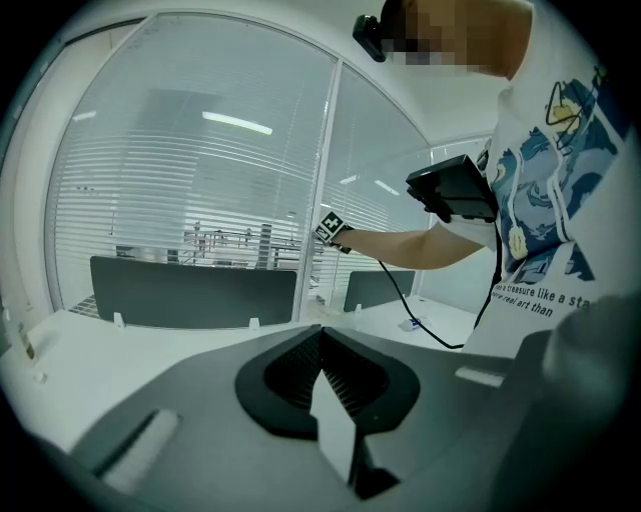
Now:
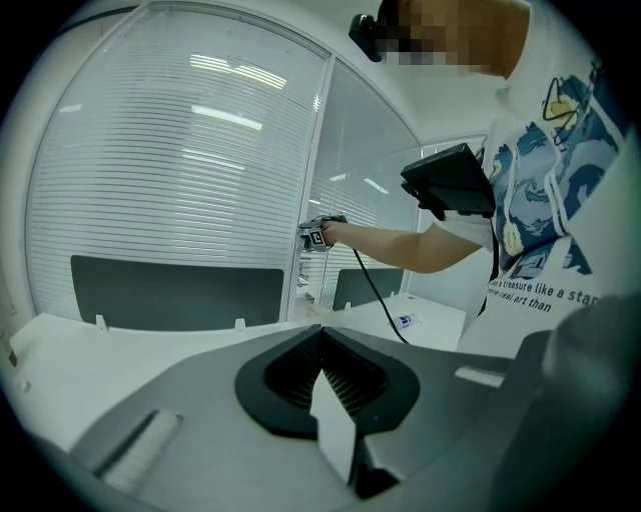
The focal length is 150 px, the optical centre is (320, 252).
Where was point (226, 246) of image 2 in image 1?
[240, 248]
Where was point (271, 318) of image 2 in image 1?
[285, 318]
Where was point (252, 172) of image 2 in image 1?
[265, 176]
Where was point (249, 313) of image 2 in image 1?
[263, 313]
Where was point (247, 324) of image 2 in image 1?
[261, 323]
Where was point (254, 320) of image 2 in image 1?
[268, 320]
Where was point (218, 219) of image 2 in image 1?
[233, 222]
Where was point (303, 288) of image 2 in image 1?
[314, 290]
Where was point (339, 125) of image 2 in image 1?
[348, 128]
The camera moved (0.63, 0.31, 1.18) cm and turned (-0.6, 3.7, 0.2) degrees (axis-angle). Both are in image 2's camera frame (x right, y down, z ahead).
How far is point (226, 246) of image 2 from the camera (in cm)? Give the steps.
In image 1: (240, 248)
Lens distortion: too large to triangulate
Estimated depth ≈ 47.9 cm
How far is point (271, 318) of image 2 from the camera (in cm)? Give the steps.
In image 1: (285, 318)
Lens distortion: small
Corrected for the turn = (285, 318) rotated by (0.6, -3.7, -0.2) degrees = (275, 317)
Shift in x = 275 - 271 = 4 px, too small to triangulate
Estimated depth ≈ 57.4 cm
